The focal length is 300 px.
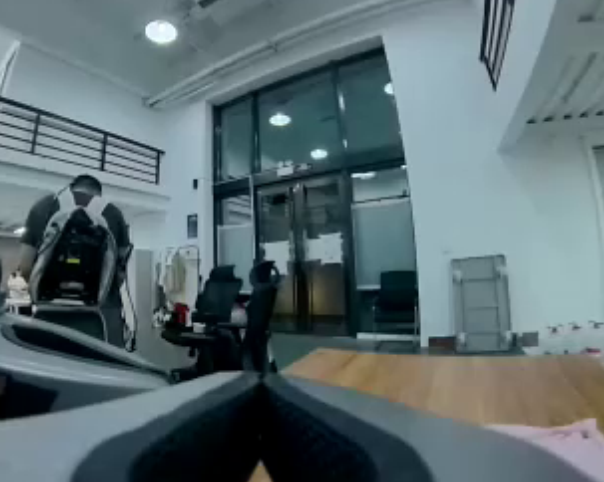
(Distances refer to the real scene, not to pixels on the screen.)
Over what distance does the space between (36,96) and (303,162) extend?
4.586 metres

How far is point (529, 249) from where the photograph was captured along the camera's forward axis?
10.527ft

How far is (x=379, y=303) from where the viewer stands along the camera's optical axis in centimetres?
398.2

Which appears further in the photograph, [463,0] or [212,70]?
[212,70]

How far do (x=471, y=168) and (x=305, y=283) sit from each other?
2872mm

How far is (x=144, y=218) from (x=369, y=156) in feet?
15.697

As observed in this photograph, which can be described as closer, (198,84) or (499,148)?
(499,148)

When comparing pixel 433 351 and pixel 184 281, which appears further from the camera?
pixel 184 281

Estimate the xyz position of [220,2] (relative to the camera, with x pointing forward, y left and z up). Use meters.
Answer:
(3.753, 1.174, 3.695)

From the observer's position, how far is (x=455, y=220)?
141.95 inches

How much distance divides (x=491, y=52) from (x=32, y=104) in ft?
21.479

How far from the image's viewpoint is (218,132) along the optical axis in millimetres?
5712

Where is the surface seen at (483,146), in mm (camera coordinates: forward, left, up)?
(3471, -2319, 1165)

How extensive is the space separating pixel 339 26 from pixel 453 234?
3.614 m

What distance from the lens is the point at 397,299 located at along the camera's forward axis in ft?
12.795

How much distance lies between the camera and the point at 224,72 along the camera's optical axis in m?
4.924

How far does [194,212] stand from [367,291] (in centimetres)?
339.4

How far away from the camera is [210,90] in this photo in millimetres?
5334

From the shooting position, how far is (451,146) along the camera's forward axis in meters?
3.640

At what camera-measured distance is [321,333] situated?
458.3 cm

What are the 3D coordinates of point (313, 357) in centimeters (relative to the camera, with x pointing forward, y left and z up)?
(112.0, -5.1, -44.7)
